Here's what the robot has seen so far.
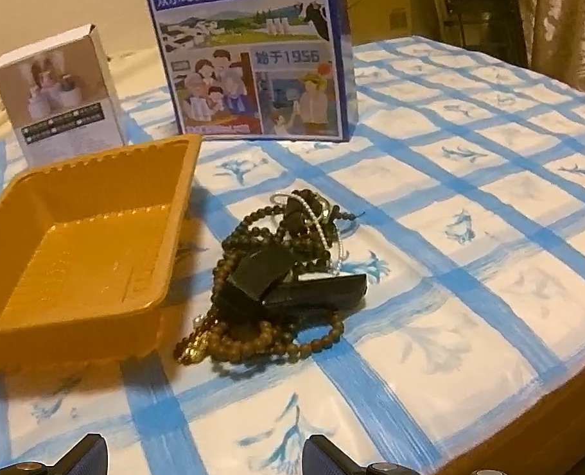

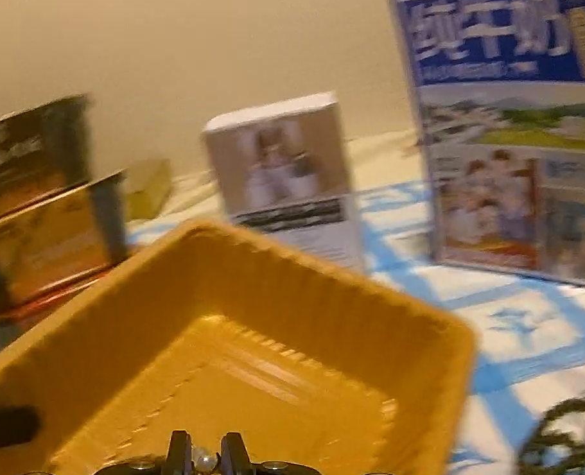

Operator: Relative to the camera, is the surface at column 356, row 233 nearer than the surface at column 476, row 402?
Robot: no
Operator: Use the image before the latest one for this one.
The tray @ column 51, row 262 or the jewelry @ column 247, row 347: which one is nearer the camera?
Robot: the jewelry
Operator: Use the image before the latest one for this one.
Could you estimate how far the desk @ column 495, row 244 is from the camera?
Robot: about 38.5 cm
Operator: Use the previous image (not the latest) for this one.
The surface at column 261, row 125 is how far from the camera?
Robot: about 60.1 cm
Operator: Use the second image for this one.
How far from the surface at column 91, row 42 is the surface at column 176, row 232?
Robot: about 105.3 cm
